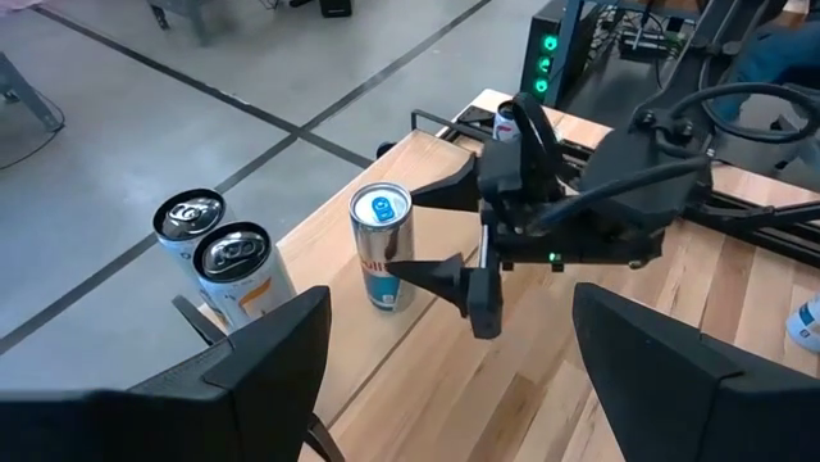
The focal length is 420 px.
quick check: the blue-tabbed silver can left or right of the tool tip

Left

